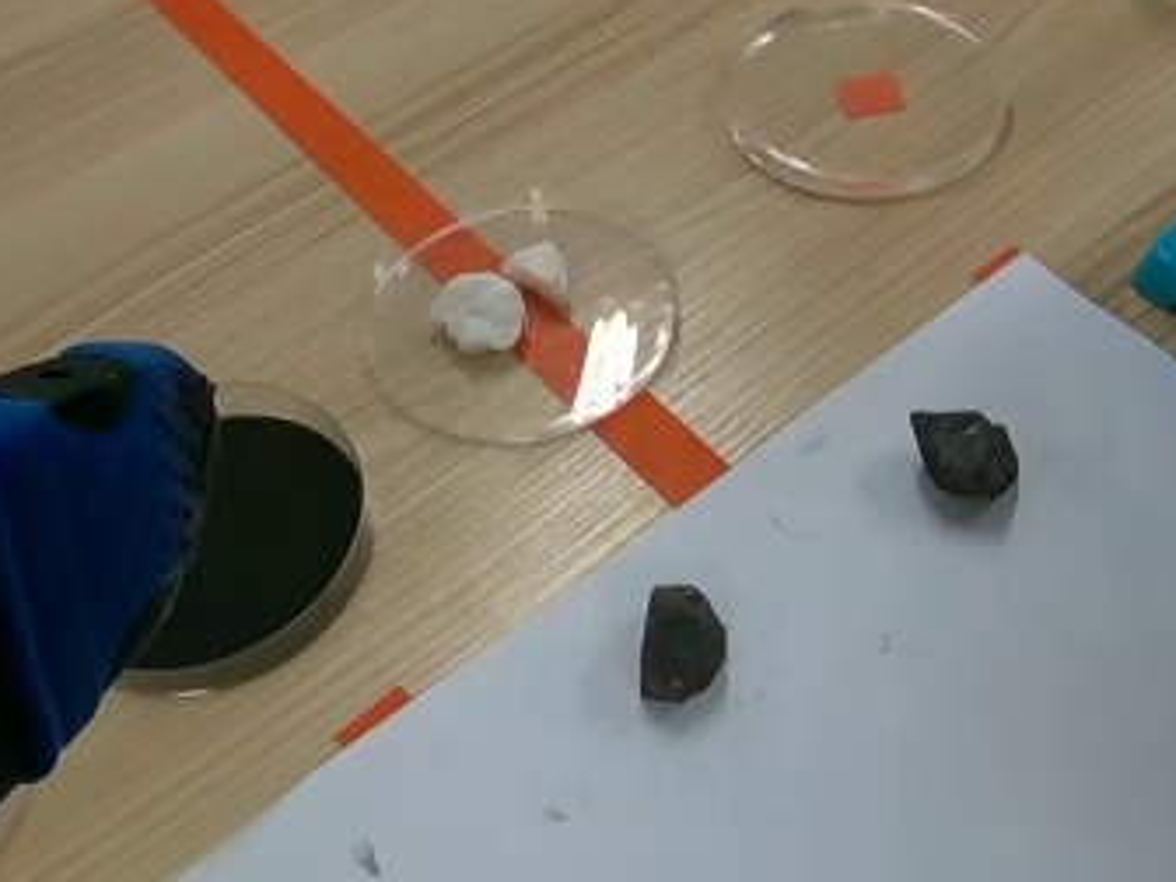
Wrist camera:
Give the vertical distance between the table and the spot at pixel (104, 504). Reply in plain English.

Its height is 8.6 inches.

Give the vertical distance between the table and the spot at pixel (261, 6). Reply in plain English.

Its height is 0.0 inches.

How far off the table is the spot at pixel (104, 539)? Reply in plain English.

It's 8.6 inches up.

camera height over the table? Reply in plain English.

It's 11.8 inches up.

